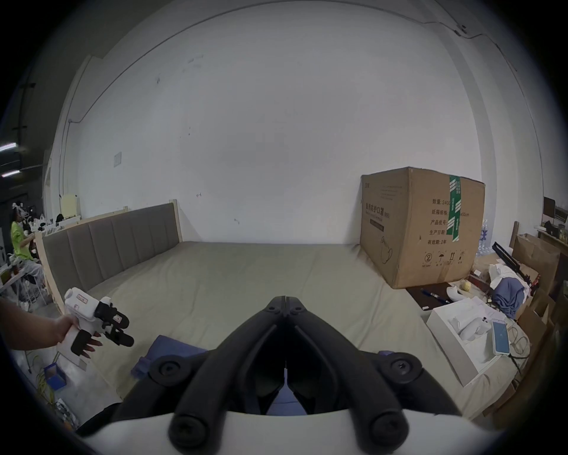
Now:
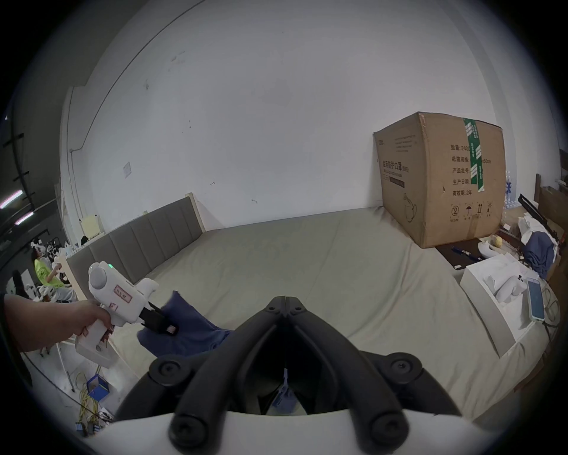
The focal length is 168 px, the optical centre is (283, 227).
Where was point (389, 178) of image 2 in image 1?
[370, 220]
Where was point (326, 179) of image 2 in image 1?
[310, 212]
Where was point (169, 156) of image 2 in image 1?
[161, 157]
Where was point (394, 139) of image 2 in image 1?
[381, 186]
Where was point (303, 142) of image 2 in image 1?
[294, 173]
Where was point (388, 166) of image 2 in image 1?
[371, 209]
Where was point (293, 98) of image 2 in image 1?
[294, 128]
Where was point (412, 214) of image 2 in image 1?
[387, 256]
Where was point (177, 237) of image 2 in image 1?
[154, 241]
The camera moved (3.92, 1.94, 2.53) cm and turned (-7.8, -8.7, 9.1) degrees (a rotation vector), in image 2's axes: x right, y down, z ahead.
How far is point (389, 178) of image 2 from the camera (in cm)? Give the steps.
Same point in image 1: (370, 220)
Lens distortion: too large to triangulate
Depth ≈ 80.1 cm
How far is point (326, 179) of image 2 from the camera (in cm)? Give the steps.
Same point in image 1: (310, 212)
Lens distortion: small
Without the rotation = (310, 212) rotated by (7.8, 8.7, -9.1) degrees = (333, 181)
Shift in x = 333 − 326 = 7 px, too small to triangulate
Depth ≈ 107.8 cm
